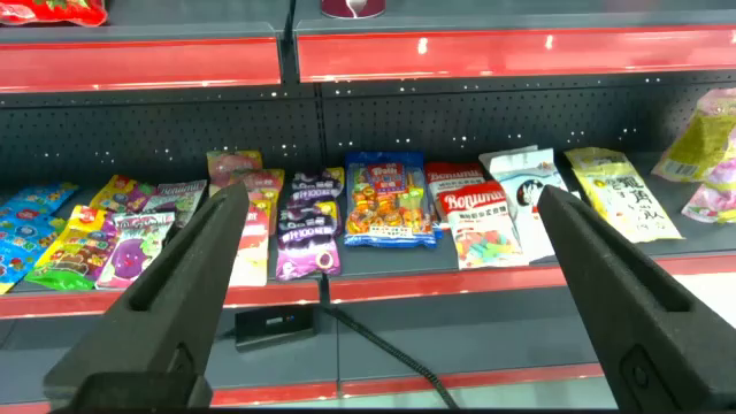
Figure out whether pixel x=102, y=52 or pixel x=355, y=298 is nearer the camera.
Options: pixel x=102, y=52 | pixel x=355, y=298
pixel x=102, y=52
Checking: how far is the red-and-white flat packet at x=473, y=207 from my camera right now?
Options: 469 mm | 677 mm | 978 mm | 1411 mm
677 mm
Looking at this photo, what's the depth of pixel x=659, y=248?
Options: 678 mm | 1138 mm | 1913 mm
678 mm
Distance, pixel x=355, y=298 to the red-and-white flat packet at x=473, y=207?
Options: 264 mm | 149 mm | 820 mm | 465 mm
264 mm
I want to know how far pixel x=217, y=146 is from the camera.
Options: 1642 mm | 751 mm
751 mm
